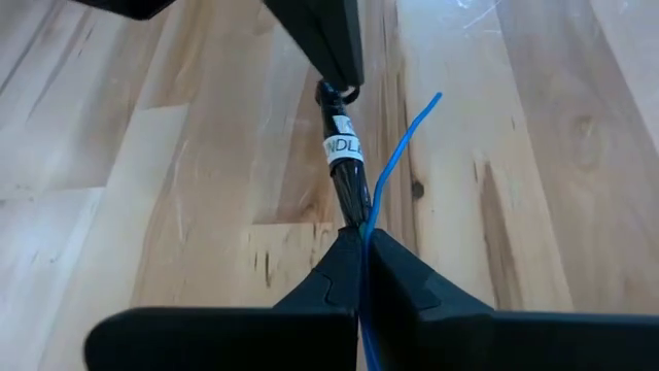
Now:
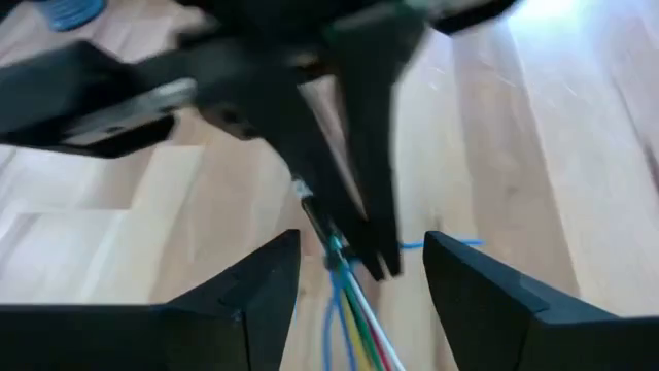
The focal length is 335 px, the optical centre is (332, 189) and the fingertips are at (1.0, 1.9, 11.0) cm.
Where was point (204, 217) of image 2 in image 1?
[194, 186]
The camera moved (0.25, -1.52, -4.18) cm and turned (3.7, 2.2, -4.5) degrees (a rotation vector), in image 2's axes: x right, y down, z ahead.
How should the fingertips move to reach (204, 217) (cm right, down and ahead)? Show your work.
In image 1: (194, 186)
Lens distortion: small
With the camera's turn undone = (194, 186) rotated by (-3.7, -2.2, 4.5) degrees = (178, 196)
Parallax in x = 178 - 204 = -26 px
Pixels from centre = 178 - 332 = -154 px
Depth = (focal length × move right - pixels from centre × move ahead) / parallax = (335 × 0.25 - (-154) × (-4.18)) / (-26) = (83.75 - 643.72) / (-26) = -559.97 / (-26) = 21.5 cm
Right of the camera = (x - centre x) × depth / focal length = (204 - 332) × 21.5 / 335 = -8.2 cm
Down from the camera = (y - centre y) × depth / focal length = (217 - 189) × 21.5 / 335 = 1.8 cm
Offset = (right, down, depth) - fingertips = (-8.2, 1.8, 21.5) - (1.0, 1.9, 11.0) = (-9.2, -0.1, 10.5) cm
Between the fingers? no
